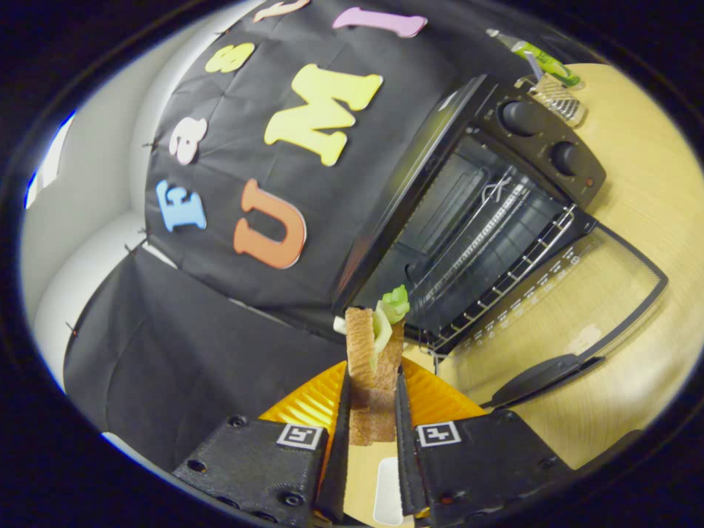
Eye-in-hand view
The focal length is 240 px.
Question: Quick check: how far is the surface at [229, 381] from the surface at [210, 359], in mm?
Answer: 121mm.

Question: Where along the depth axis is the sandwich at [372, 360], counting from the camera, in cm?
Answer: 12.4cm.

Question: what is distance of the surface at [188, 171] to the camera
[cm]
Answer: 74.4cm.

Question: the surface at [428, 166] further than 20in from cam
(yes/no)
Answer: No.

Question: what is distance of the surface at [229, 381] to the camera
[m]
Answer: 0.640m.

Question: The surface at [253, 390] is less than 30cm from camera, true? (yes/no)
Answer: No.

